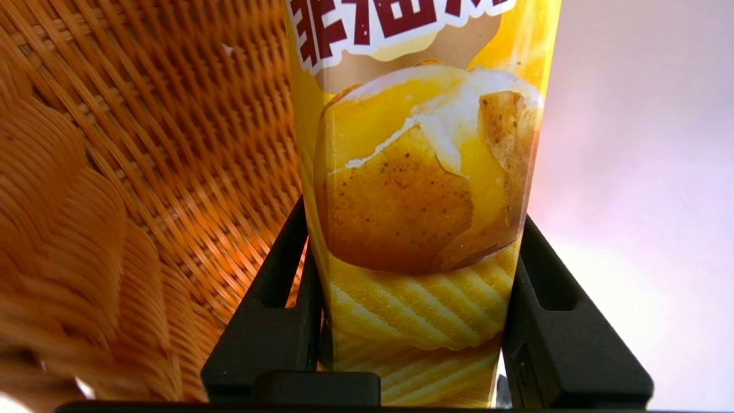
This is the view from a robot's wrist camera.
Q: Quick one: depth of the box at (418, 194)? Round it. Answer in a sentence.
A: That's 0.07 meters.
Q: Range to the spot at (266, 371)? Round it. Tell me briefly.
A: Depth: 0.07 meters.
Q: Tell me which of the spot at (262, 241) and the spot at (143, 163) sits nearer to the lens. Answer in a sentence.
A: Pretty sure it's the spot at (143, 163).
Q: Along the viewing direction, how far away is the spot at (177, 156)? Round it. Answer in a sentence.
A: It's roughly 0.15 meters from the lens.
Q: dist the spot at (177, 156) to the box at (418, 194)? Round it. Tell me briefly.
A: roughly 0.11 meters
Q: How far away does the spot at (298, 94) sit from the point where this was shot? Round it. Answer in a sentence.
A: It's 0.08 meters away.
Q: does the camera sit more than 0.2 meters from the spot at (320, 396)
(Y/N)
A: N
